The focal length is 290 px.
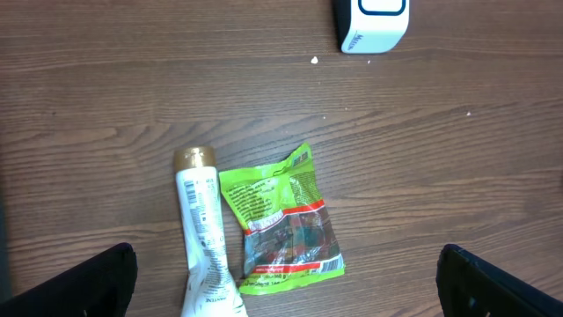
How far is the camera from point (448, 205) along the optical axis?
0.430 m

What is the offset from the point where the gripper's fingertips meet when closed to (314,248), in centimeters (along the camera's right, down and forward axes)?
(3.9, 7.5, 25.5)

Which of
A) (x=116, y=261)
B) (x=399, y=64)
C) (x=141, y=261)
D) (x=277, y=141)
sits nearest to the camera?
(x=116, y=261)

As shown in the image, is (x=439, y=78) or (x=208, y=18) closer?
(x=208, y=18)

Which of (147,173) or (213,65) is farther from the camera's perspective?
(213,65)

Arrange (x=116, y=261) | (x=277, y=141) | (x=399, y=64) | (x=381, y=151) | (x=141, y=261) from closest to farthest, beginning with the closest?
(x=116, y=261) < (x=141, y=261) < (x=277, y=141) < (x=381, y=151) < (x=399, y=64)

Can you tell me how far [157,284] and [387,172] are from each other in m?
0.340

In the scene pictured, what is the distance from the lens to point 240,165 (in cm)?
38.0

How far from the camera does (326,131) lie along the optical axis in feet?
1.353

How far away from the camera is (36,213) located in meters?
0.324

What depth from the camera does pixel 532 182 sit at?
0.469 metres

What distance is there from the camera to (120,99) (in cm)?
36.4

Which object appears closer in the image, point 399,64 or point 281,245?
point 281,245

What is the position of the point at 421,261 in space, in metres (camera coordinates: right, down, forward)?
(0.198, 0.145, 0.406)

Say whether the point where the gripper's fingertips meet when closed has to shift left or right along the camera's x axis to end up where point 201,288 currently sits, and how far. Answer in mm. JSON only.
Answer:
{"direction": "left", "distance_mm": 90}

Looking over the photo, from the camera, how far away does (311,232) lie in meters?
0.353

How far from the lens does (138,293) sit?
1.083ft

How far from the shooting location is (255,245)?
343mm

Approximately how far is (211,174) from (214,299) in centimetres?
13.5

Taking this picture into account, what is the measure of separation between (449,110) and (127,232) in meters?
0.501

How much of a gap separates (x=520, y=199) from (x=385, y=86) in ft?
0.941

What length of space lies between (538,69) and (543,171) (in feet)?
0.626

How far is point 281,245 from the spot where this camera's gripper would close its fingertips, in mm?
256

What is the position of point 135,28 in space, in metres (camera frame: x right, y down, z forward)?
(-0.199, -0.177, 0.384)

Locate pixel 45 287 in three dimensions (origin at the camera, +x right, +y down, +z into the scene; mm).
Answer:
(-55, 30, 66)

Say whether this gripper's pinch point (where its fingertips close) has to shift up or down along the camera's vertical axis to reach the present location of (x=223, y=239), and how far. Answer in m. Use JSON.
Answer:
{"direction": "down", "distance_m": 0.057}

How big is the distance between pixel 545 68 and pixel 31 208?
827mm
